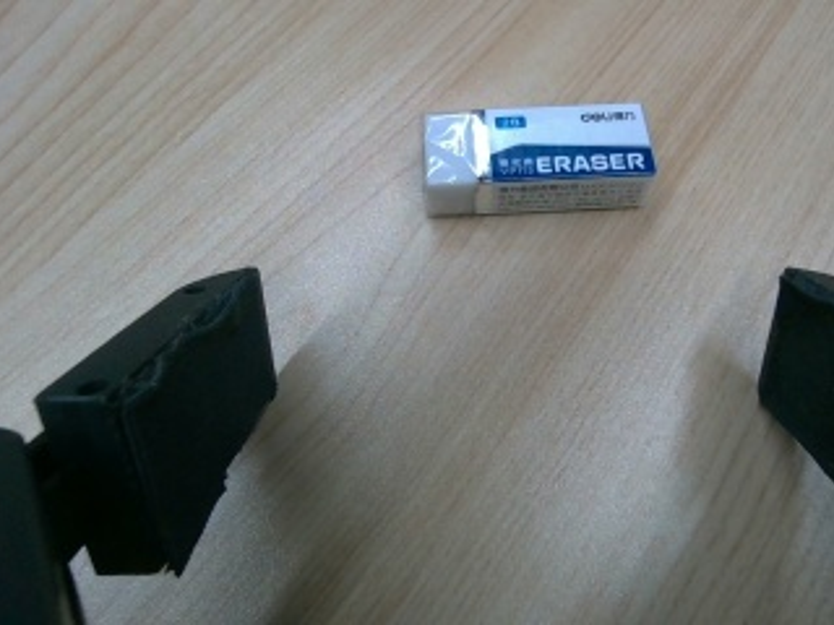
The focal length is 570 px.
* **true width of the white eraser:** 2.0cm
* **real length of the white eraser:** 4.2cm
